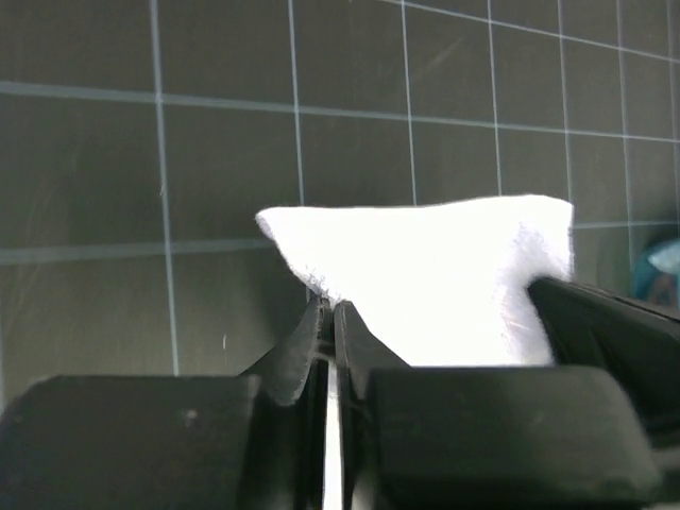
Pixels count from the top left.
how far away is pixel <191, 333> from the camera in this shot
Report lengths in cm. No need to be exact.
31
9 cm: is pixel <584, 329> farther than that from the camera? Yes or no?
yes
Work out how far pixel <549, 302> is from the camera's viewpoint. Report lengths in cm. No need to be exact.
22
Not the pixel distance, the real one: how far is pixel <557, 128> from pixel <191, 333>? Report lengths in cm. No need to be exact.
43
How much distance separates the camera from pixel <38, 414>? Report lengths in cm. No need to be exact.
3
Looking at this photo, would you say pixel <457, 347> is nearer to the camera than pixel <557, 128>? Yes or no?
yes
